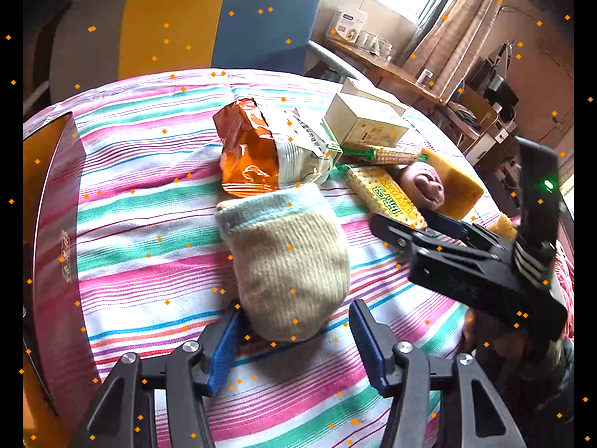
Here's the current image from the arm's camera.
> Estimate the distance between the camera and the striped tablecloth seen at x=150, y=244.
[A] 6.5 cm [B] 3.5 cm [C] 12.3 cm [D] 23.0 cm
[C] 12.3 cm
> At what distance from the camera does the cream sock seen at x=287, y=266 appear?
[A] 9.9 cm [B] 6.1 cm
[A] 9.9 cm
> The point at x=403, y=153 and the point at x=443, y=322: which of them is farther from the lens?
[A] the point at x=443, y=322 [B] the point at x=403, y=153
[B] the point at x=403, y=153
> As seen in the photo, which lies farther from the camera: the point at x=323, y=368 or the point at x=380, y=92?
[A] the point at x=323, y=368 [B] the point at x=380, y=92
[B] the point at x=380, y=92
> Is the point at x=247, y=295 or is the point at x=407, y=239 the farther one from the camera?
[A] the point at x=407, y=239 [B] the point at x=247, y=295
[A] the point at x=407, y=239
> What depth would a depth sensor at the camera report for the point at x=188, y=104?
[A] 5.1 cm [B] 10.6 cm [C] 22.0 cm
[C] 22.0 cm
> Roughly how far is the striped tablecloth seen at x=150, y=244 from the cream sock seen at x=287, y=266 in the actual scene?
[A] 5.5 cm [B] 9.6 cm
[B] 9.6 cm
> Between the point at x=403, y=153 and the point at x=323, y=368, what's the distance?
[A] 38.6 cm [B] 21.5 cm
[B] 21.5 cm
